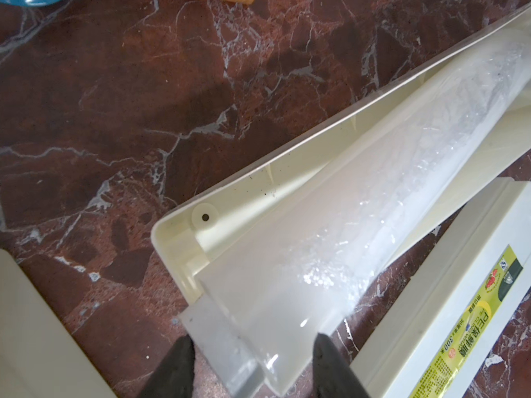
In the approach direction, what's the distance between the fingertips and the plastic wrap roll at (x=345, y=226)?
31 mm
The gripper should point straight at the plastic wrap roll at (x=345, y=226). How far must it move in each in-plane direction?
right: 38 mm and up: 29 mm
